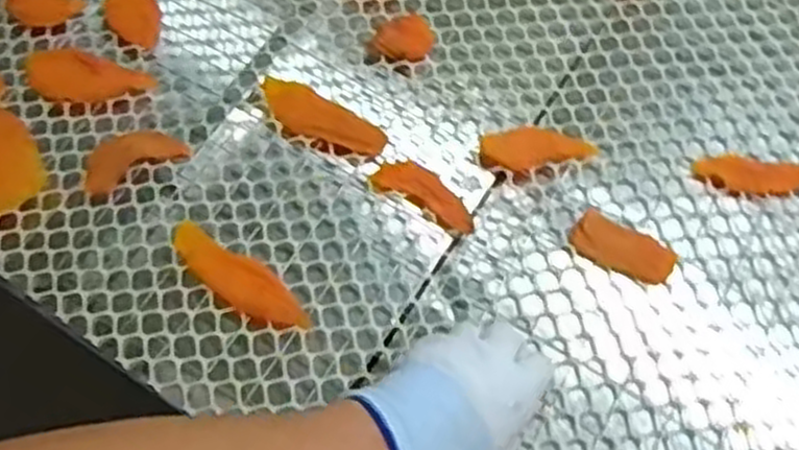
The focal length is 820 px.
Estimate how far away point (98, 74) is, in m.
0.659
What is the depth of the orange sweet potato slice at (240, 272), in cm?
57.3
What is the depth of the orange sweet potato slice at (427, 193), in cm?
61.2
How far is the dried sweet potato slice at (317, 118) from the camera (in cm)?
63.2
